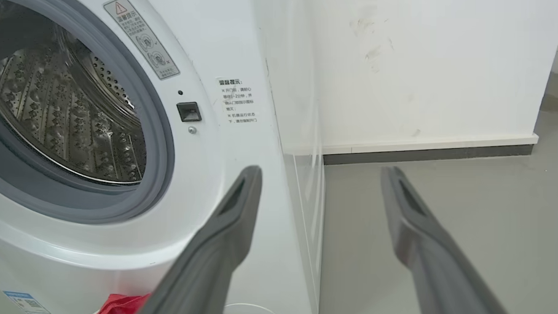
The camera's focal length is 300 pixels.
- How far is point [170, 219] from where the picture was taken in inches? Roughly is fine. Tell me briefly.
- Maybe 18 in.
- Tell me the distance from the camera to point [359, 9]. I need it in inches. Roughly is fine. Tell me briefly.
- Maybe 30 in.
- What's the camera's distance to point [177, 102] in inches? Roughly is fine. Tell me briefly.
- Approximately 14 in.
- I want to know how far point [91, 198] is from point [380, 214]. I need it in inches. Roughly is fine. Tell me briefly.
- 26 in
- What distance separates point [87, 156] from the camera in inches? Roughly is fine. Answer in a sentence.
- I'd estimate 28 in.
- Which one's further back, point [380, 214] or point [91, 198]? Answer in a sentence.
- Point [380, 214] is the more distant one.
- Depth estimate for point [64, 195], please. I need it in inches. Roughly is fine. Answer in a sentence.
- It's roughly 20 in from the lens.
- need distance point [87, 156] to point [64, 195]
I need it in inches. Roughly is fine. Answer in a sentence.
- My estimate is 9 in.
